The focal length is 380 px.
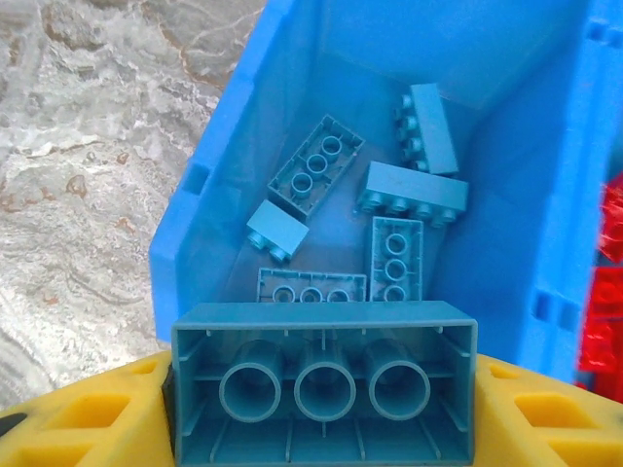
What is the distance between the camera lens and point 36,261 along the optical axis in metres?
0.239

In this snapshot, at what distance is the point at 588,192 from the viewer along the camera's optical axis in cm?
15.7

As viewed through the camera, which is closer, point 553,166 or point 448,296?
point 553,166

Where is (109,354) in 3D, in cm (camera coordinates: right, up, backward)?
(-12.6, -7.3, -23.0)

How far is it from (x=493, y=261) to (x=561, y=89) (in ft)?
0.284

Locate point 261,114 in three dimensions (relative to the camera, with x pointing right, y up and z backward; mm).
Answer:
(-26, 57, -181)

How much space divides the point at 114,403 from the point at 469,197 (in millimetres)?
227

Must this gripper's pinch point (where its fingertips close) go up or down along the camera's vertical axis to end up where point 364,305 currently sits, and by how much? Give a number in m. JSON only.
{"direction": "up", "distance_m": 0.018}

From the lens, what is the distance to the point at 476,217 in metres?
0.221

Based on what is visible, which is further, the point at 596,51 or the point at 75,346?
the point at 75,346

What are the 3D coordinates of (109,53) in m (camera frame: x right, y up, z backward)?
(-0.151, 0.132, -0.276)

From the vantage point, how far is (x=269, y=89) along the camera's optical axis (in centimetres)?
18.1

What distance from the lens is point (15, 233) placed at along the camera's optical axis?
24.1cm

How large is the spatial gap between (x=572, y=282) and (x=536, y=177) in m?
0.051

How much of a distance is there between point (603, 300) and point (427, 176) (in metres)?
0.136

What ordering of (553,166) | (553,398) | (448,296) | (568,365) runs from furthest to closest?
(448,296), (553,166), (568,365), (553,398)

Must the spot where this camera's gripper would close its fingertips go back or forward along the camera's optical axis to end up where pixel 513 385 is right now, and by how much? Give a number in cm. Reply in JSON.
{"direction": "back", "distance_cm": 2.0}

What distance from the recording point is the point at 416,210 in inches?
9.38

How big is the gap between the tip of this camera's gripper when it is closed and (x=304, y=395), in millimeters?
12

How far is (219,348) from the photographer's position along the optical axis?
87 mm

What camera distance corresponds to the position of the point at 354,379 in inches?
3.37

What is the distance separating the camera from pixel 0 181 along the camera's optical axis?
24.8cm

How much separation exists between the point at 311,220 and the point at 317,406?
181mm

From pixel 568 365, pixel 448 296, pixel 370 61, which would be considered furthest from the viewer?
pixel 370 61

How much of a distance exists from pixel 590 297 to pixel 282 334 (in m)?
0.236

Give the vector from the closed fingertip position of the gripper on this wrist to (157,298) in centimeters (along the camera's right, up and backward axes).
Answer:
(-6.7, 0.9, -6.3)

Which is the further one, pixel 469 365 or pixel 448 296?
pixel 448 296
